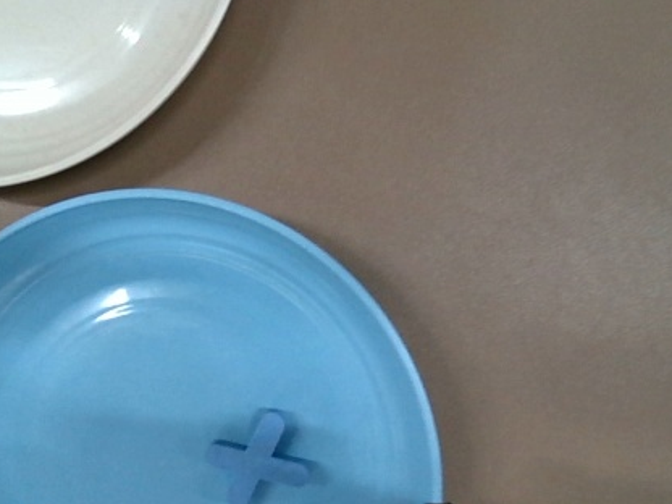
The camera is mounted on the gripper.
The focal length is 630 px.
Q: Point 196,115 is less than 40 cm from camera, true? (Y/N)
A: Y
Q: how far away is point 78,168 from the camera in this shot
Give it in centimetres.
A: approximately 23.4 cm
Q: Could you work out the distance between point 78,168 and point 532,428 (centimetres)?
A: approximately 19.4 cm
